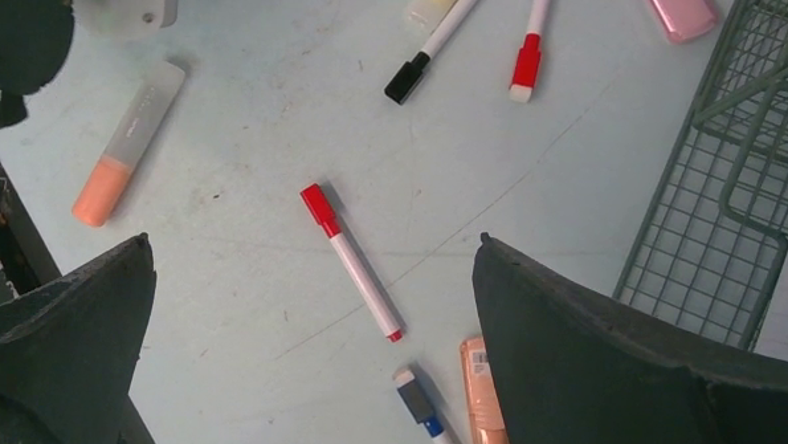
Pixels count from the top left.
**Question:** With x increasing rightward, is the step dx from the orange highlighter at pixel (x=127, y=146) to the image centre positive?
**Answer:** yes

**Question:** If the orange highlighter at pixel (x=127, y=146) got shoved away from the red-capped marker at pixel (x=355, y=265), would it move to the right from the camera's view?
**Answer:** no

